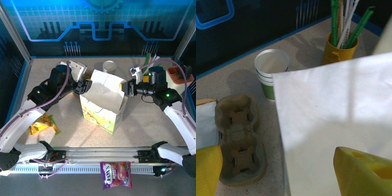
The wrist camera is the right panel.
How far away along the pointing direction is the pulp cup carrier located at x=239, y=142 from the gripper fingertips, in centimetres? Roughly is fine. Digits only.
21
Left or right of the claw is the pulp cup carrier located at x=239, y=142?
left
